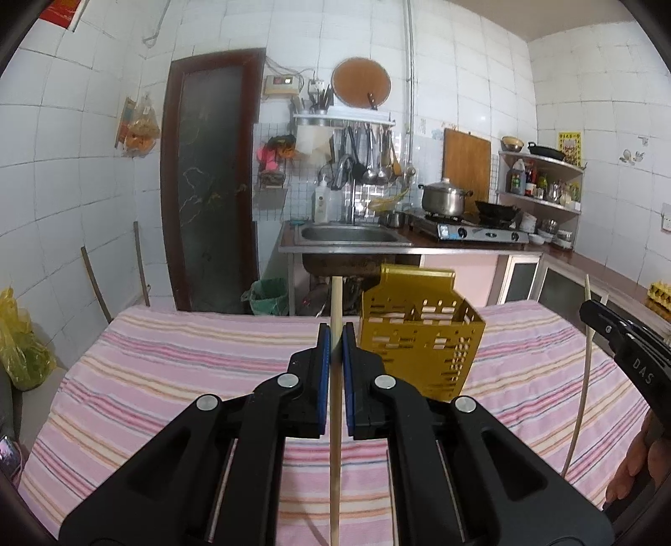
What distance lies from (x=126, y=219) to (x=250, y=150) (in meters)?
0.942

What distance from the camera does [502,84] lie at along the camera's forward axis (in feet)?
4.569

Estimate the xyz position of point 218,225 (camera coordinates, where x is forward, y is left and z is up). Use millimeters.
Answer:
(1510, 739, 264)

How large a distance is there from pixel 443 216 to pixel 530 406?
3.918 ft

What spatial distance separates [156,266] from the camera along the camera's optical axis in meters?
1.506

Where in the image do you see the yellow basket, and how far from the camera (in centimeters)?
[420, 349], 28.2 centimeters

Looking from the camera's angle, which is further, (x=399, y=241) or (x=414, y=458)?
(x=399, y=241)

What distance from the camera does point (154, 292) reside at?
1.554 metres

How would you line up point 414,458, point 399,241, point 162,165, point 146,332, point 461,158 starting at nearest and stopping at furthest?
point 414,458 < point 146,332 < point 399,241 < point 162,165 < point 461,158

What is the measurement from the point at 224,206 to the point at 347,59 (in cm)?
121.7

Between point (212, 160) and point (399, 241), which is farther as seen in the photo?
point (212, 160)

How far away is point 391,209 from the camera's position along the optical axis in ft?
5.131

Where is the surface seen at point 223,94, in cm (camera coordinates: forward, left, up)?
(122.5, 69.1, 106.6)

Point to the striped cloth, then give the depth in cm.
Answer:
(168,378), 29.9 cm

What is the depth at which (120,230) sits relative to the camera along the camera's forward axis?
1.200m

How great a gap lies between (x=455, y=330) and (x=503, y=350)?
230mm

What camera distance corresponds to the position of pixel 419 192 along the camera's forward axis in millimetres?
1564

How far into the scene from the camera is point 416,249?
1.090 m

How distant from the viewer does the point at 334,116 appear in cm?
130.1
